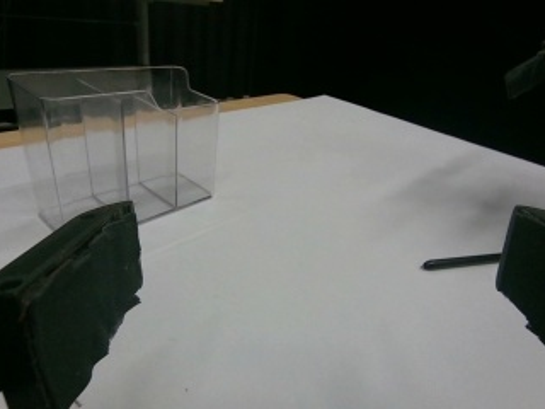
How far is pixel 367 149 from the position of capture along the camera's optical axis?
50.4 cm

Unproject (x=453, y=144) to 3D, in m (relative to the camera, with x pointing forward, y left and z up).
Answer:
(0.577, -0.289, 0.096)

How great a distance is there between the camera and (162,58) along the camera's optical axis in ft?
7.190

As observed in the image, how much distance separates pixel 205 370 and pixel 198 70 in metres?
2.408

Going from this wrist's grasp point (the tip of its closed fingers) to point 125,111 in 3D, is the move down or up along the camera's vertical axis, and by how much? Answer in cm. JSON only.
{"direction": "up", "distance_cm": 6.7}

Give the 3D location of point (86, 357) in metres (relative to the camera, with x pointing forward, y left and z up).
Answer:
(0.071, 0.036, -0.029)

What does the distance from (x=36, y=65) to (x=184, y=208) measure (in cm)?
188.7

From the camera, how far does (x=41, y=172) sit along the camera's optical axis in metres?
0.244

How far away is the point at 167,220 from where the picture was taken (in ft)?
0.975

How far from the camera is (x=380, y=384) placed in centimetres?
19.1

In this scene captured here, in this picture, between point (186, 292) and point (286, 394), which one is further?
point (186, 292)

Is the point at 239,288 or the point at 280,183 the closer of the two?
the point at 239,288

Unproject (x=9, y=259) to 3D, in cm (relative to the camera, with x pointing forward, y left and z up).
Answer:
(23.8, 16.7, -3.5)

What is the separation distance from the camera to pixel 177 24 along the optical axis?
2.151m

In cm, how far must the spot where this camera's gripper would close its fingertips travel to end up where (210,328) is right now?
12.5

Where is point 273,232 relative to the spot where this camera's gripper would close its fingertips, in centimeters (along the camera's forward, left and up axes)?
(18.8, 1.2, -1.5)

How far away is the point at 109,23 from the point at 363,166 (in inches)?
76.96

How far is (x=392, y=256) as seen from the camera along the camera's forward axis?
29.3 centimetres

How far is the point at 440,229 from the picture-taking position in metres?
0.340

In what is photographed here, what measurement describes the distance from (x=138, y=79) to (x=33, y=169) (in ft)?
0.347

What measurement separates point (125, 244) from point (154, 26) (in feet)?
7.583

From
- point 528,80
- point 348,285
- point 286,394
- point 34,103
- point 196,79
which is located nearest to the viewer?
point 286,394

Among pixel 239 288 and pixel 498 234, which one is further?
pixel 498 234

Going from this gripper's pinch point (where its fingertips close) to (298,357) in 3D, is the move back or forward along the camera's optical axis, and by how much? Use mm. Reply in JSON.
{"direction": "forward", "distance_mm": 87}

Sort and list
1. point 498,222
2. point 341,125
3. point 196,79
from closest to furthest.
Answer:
point 498,222 < point 341,125 < point 196,79

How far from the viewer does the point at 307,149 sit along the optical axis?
1.546 feet
